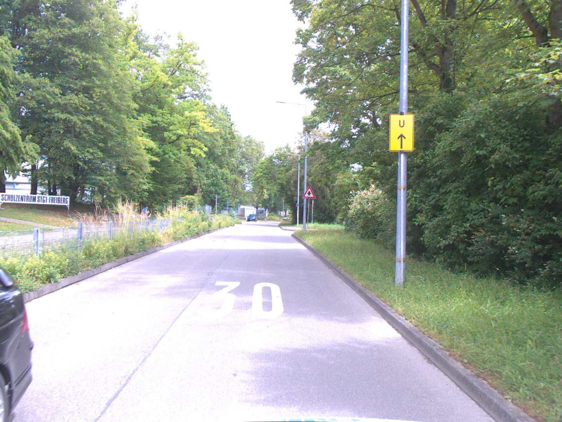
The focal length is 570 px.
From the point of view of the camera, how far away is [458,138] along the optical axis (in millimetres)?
10199

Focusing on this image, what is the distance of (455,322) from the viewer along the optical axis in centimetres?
635

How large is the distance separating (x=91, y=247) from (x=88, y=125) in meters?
23.0

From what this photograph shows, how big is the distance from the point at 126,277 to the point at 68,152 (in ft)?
84.4

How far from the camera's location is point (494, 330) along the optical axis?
5.76 m

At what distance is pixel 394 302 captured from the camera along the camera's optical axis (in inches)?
334

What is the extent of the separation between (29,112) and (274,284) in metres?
29.7

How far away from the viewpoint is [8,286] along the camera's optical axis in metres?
3.75

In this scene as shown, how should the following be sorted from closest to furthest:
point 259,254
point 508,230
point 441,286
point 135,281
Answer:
1. point 441,286
2. point 508,230
3. point 135,281
4. point 259,254

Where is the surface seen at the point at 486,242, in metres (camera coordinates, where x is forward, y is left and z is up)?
(9.61, -3.50, -0.50)

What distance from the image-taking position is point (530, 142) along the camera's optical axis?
9517 millimetres

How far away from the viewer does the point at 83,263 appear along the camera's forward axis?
1206cm

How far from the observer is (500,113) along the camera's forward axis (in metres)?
10.2

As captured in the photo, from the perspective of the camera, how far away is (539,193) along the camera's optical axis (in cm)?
891

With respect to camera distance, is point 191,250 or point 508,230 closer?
point 508,230

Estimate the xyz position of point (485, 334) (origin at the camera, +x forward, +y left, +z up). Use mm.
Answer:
(5780, -2086, -1198)

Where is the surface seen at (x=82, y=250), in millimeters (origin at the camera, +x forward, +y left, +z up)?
(12418, 4330, -822)

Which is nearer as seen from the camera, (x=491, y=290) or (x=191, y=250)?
(x=491, y=290)

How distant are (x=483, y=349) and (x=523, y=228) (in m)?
4.38

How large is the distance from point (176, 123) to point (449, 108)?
1535 inches

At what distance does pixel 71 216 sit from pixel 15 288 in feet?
109

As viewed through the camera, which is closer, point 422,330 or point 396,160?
point 422,330

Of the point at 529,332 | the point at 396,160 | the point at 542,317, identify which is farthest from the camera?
the point at 396,160
